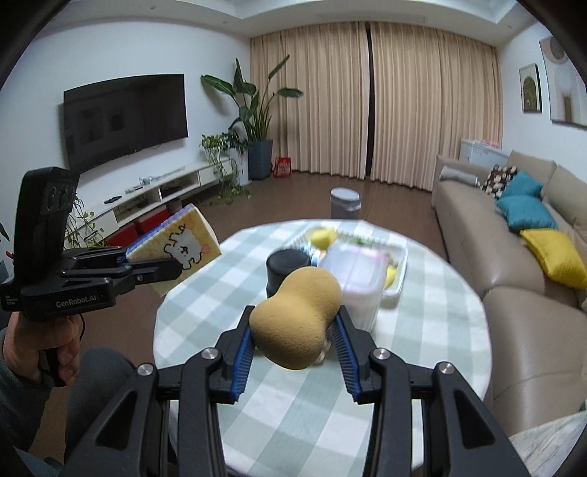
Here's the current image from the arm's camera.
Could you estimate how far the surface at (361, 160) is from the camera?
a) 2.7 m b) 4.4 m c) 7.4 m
a) 2.7 m

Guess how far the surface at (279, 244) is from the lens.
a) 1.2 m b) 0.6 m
b) 0.6 m

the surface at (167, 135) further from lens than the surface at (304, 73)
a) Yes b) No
b) No

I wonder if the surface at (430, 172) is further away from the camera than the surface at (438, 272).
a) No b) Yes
b) Yes

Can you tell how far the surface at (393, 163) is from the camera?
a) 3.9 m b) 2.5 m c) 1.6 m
b) 2.5 m

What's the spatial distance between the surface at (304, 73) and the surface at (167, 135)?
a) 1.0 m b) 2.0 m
b) 2.0 m

